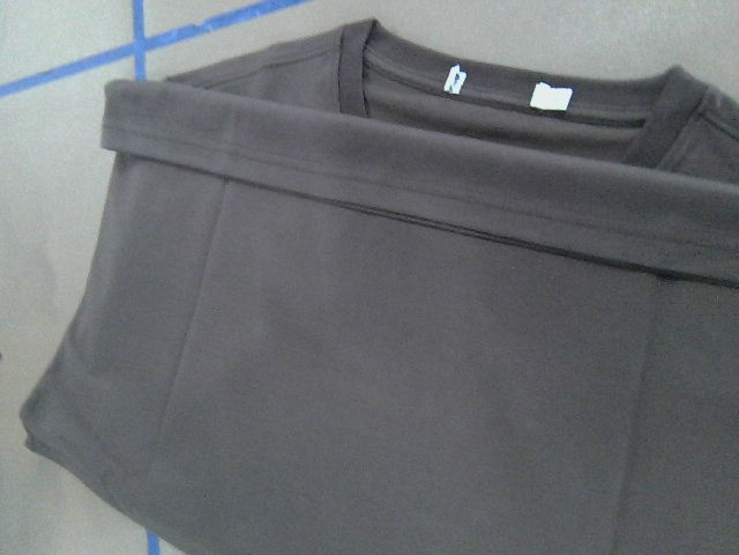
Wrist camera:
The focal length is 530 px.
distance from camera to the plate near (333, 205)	can't see any plate
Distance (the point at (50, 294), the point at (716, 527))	45.1 cm
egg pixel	egg not visible
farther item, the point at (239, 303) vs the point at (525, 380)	the point at (239, 303)
